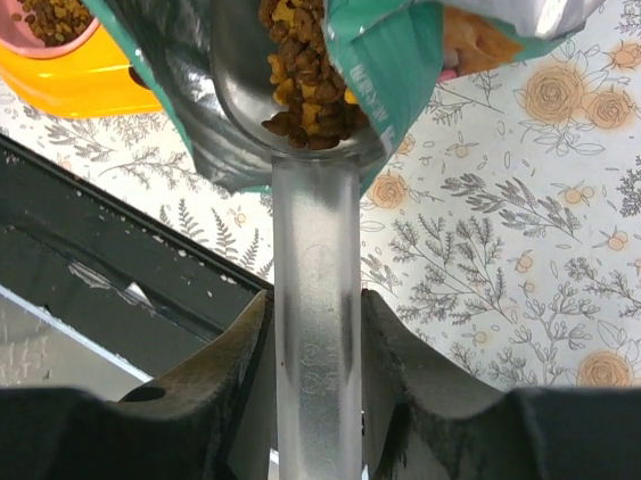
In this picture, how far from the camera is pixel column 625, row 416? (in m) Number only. 0.03
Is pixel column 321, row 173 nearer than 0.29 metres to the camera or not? Yes
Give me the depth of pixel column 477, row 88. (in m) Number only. 0.37
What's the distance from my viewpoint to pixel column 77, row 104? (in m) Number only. 0.42
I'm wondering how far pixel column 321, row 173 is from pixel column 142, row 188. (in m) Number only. 0.34
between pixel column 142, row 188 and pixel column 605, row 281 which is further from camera pixel column 142, row 188
